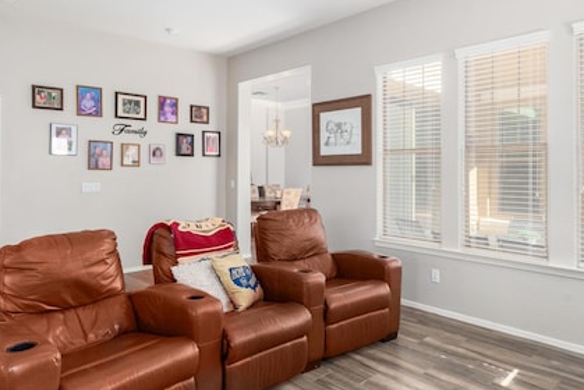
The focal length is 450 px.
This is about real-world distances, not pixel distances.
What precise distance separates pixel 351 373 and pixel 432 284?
146cm

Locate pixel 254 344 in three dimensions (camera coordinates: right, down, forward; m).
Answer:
(-0.21, 0.82, 2.50)

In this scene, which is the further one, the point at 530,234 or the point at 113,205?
the point at 113,205

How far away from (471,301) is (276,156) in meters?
7.31

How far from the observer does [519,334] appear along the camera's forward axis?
355 cm

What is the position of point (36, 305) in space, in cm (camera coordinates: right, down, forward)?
(-128, 55, 224)

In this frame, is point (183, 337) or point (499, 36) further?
point (499, 36)

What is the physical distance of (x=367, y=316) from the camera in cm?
326

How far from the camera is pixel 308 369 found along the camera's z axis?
2.98 meters

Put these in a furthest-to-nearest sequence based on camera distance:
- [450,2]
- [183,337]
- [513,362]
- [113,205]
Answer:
[113,205] → [450,2] → [513,362] → [183,337]

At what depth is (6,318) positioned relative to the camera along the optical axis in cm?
216

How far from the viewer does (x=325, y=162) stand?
195 inches

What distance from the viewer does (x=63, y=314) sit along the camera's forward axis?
232 cm

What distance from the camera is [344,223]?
190 inches

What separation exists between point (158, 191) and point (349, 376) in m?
3.70

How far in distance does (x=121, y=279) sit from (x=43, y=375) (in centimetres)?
92

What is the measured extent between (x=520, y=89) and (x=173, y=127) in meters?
4.11

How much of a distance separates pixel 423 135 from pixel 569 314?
5.88 ft

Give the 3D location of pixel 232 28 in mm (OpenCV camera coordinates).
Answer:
(-690, -1913, 5005)

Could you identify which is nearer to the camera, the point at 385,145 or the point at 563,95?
the point at 563,95

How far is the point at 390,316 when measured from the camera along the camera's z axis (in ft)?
11.3

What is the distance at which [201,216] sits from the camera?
20.4 feet

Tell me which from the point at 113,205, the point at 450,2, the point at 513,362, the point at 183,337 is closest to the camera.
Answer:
the point at 183,337
